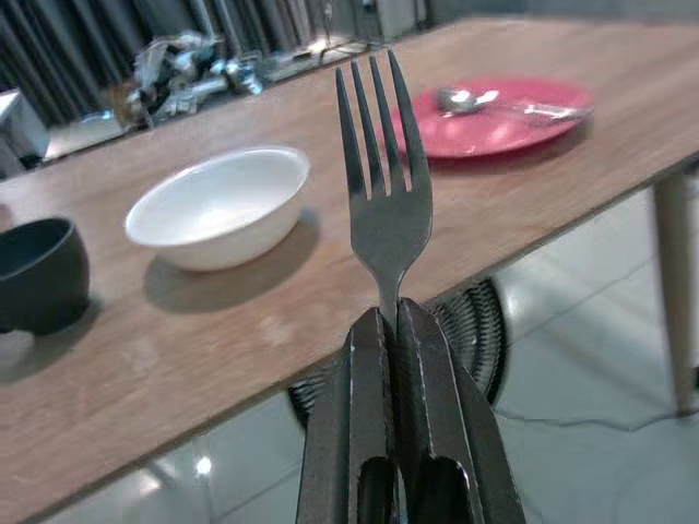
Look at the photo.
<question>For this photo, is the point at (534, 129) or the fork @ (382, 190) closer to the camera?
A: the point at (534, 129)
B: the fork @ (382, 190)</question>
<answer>B: the fork @ (382, 190)</answer>
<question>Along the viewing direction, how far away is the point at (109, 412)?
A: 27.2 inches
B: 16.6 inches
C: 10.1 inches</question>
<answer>C: 10.1 inches</answer>
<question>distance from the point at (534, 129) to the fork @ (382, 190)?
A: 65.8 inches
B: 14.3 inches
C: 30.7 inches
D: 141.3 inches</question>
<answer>B: 14.3 inches</answer>
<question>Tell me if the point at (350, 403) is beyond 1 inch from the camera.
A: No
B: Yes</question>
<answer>B: Yes</answer>
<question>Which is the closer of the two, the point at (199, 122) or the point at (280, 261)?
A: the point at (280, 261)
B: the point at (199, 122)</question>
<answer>A: the point at (280, 261)</answer>
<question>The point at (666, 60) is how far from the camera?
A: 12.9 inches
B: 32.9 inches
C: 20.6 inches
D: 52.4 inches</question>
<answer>C: 20.6 inches</answer>
